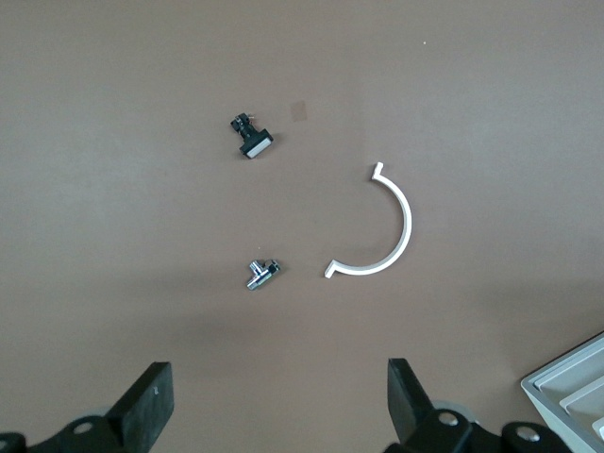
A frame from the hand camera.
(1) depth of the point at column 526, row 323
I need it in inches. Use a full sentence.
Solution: The point at column 526, row 323 is at a depth of 22.9 in.
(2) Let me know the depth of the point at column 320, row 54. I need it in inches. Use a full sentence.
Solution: The photo places the point at column 320, row 54 at a depth of 22.0 in.
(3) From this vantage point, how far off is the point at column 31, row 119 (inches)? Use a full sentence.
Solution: The point at column 31, row 119 sits 23.3 in from the camera.
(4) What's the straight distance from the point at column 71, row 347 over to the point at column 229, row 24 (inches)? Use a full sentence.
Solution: Measured point to point, the point at column 71, row 347 and the point at column 229, row 24 are 23.6 in apart.
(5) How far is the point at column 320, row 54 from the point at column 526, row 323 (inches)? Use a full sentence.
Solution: The distance of the point at column 320, row 54 from the point at column 526, row 323 is about 21.1 in.
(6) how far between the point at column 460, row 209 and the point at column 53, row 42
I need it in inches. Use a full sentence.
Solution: distance from the point at column 460, row 209 to the point at column 53, row 42 is roughly 27.5 in
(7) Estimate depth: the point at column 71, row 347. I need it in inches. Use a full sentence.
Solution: The depth of the point at column 71, row 347 is 24.7 in.
